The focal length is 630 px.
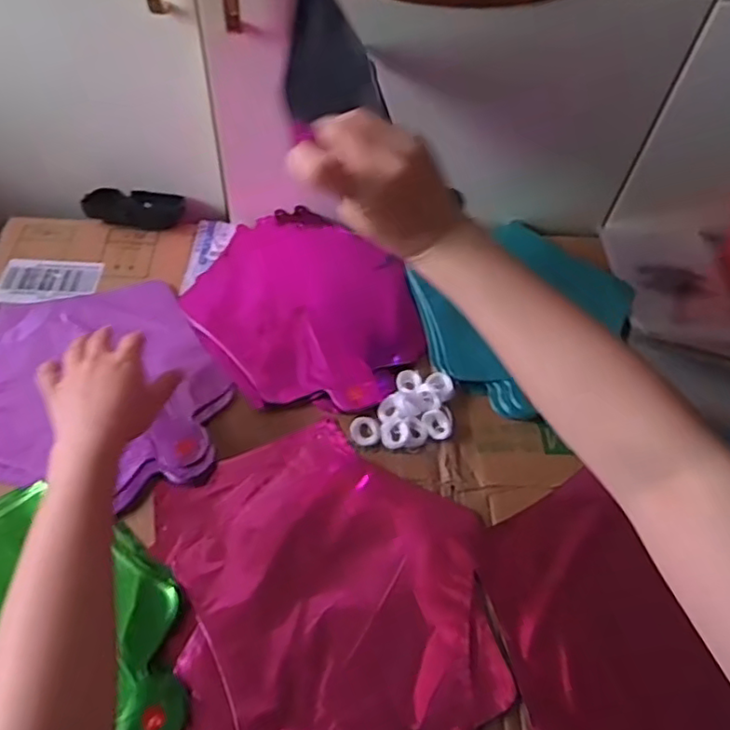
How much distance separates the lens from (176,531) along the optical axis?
525mm

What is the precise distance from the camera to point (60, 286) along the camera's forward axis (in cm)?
67.7

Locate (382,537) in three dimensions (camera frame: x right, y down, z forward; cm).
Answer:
(1.5, 14.6, 53.1)

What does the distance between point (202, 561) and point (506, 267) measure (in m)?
0.33

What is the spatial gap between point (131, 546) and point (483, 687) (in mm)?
300

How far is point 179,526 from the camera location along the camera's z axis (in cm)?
52.7

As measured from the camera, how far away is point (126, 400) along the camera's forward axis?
0.47 meters

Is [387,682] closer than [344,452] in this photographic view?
Yes

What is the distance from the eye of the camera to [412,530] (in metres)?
0.54

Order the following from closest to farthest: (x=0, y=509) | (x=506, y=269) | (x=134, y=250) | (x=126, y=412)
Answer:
(x=506, y=269) → (x=126, y=412) → (x=0, y=509) → (x=134, y=250)

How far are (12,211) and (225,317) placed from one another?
0.39m

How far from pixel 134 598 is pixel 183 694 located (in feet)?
0.26

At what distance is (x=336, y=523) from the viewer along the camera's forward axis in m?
0.54

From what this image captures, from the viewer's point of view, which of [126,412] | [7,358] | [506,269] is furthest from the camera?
[7,358]

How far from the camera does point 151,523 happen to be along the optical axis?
528 mm

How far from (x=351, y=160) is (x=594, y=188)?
1.793ft

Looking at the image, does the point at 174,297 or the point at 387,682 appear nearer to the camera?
the point at 387,682

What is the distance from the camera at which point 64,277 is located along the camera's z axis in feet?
2.24

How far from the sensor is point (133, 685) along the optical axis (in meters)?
0.45

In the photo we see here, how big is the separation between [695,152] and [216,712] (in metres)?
1.29

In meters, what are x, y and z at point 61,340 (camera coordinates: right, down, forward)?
(-0.304, -0.025, 0.632)

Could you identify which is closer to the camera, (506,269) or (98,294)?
(506,269)

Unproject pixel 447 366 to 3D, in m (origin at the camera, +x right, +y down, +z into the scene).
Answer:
(0.084, 0.001, 0.642)
